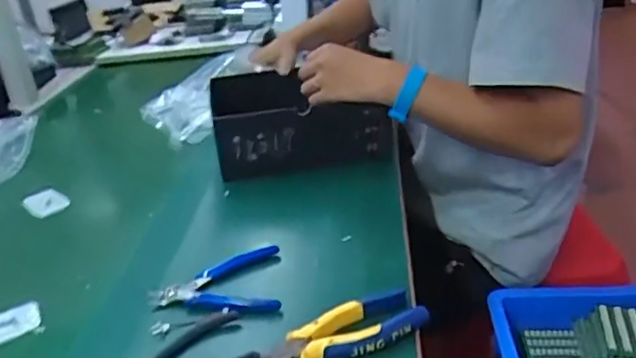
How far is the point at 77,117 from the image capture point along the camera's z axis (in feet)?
4.898

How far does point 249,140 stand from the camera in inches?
30.62

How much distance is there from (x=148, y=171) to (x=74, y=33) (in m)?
0.392

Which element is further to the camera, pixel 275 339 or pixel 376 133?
pixel 376 133

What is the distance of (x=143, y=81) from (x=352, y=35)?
64.4 cm

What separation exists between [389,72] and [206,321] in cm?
41.4

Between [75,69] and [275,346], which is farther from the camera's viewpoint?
[75,69]

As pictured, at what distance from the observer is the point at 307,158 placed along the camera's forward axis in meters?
0.808

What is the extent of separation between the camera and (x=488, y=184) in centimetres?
85.5

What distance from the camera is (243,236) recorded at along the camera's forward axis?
2.492ft

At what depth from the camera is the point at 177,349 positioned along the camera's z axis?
50.5 cm

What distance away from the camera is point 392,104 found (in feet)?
2.586

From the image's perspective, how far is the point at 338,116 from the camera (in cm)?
79.7

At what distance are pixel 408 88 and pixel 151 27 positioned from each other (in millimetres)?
929

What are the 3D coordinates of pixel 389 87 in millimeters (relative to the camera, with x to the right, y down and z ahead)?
(94, -120, 780)

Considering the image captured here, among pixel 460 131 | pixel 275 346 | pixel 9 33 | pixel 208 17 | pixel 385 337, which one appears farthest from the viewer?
pixel 208 17

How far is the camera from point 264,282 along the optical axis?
2.087ft

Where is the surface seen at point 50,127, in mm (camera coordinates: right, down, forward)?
(-564, -109, 1260)

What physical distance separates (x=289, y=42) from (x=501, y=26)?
0.403m

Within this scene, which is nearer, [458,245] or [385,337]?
[385,337]

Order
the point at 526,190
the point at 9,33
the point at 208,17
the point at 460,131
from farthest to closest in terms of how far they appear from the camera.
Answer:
the point at 208,17 → the point at 9,33 → the point at 526,190 → the point at 460,131

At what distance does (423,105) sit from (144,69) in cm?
95.6

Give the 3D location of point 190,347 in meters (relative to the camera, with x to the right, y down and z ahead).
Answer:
(-0.109, 0.144, 0.509)
